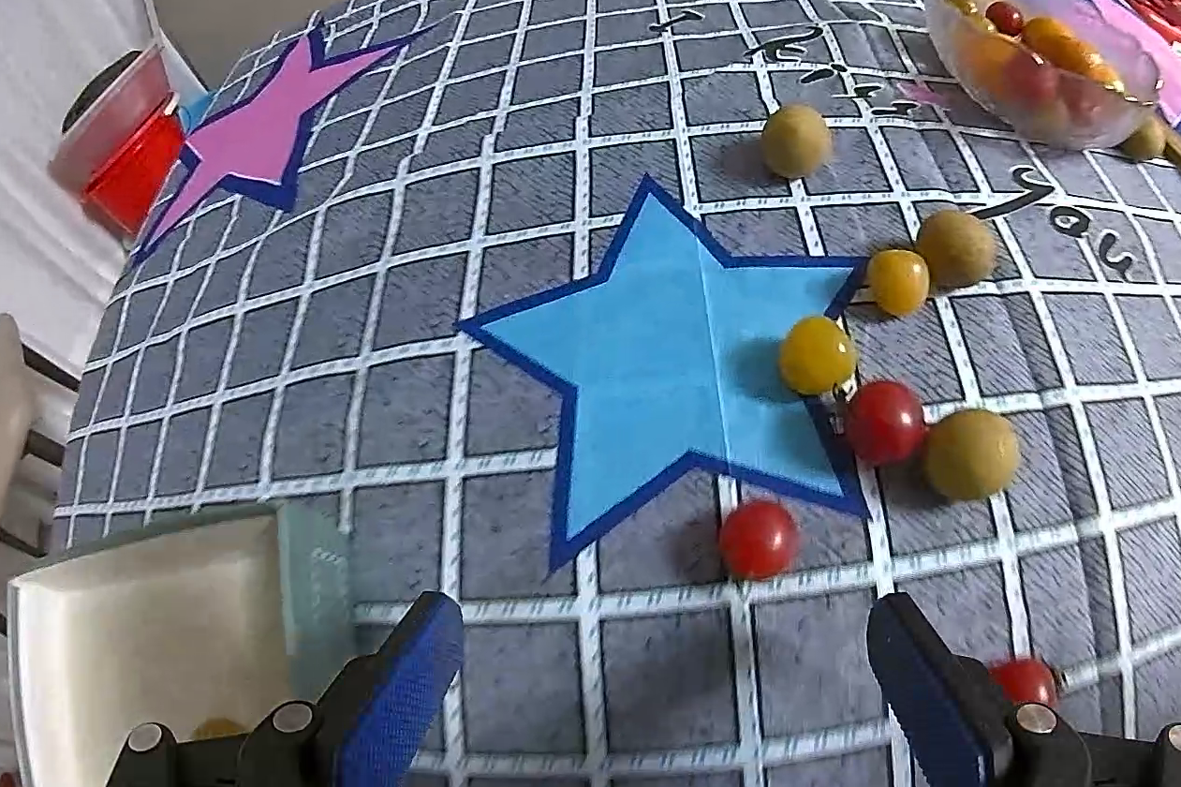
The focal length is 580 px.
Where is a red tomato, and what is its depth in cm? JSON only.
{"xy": [757, 540], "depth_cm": 13.5}
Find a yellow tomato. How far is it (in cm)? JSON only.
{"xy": [818, 354], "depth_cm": 15.0}
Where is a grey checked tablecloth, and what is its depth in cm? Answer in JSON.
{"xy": [564, 81], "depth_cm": 23.0}
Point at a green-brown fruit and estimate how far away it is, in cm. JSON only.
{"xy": [969, 453], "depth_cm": 13.2}
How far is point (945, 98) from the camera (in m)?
0.211
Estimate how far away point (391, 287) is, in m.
0.192
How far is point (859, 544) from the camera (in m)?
0.147
